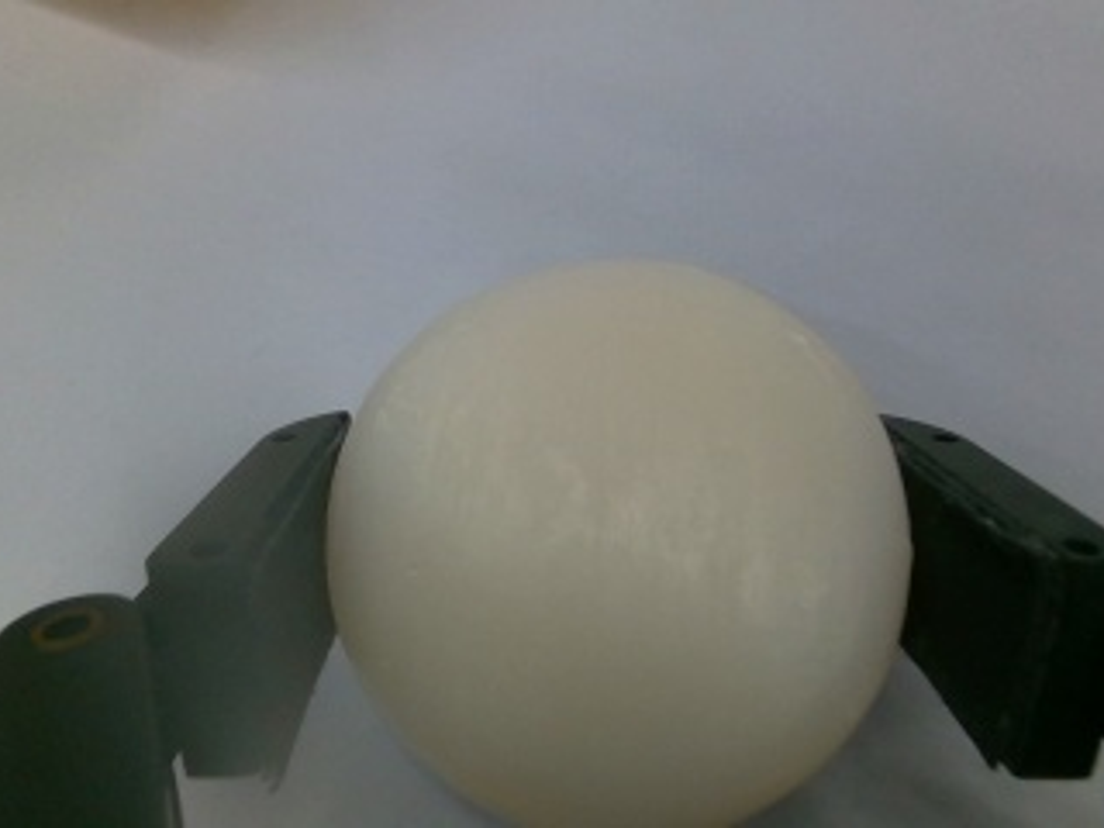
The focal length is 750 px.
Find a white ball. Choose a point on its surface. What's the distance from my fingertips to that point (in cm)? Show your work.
Where the fingertips would meet: pixel (599, 457), depth ~ 11.2 cm
White ball: pixel (619, 557), depth ~ 6.5 cm
Ahead = object depth - fingertip depth = 6.5 - 11.2 = -4.7 cm
Right of the fingertips ~ -0.2 cm
Down from the fingertips ~ 0.6 cm
Distance = sqrt(ahead**2 + right**2 + down**2) = sqrt((-4.7)**2 + (-0.2)**2 + 0.6**2) = 4.7 cm
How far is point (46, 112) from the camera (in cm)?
16.7
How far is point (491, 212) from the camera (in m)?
0.143
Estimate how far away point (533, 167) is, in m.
0.146
